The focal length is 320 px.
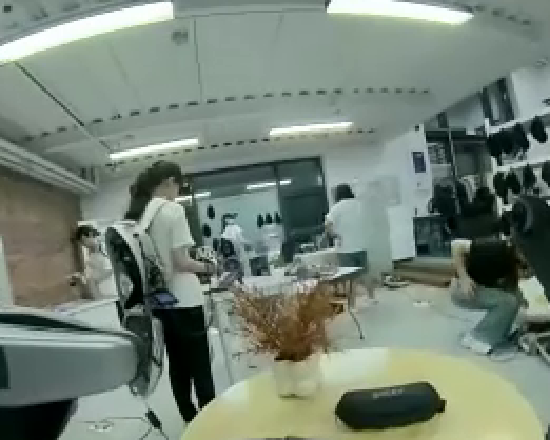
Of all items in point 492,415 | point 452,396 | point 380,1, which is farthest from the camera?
point 380,1

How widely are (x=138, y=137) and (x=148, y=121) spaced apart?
1.668ft

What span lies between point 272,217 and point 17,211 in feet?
10.985

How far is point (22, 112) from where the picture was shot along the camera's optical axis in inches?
112.32

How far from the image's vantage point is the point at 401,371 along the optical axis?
22.70 inches

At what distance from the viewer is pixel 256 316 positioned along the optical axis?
55.3 cm

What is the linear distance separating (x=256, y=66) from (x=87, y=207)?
337.7 cm

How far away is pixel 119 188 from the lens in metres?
4.727

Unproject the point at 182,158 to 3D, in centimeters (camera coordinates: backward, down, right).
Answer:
(-471.8, -92.7, -137.0)

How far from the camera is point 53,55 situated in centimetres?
225.1

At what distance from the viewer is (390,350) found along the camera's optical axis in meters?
0.688

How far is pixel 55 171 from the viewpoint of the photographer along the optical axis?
12.170 ft

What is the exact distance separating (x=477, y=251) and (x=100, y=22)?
2.792 meters

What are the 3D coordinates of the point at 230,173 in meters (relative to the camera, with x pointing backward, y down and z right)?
(-4.743, -0.690, -0.649)

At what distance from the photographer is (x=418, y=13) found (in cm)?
207.3

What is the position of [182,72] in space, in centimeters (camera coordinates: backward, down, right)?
(-307.6, -148.3, -91.0)

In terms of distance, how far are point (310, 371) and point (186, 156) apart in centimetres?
456.5

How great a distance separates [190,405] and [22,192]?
3493 millimetres

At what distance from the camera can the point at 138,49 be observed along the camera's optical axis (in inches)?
99.99

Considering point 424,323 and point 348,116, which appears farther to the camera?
point 348,116

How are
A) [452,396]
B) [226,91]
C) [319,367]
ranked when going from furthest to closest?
[226,91] > [319,367] > [452,396]

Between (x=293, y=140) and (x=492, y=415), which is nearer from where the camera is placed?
(x=492, y=415)

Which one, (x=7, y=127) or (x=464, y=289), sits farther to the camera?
(x=7, y=127)
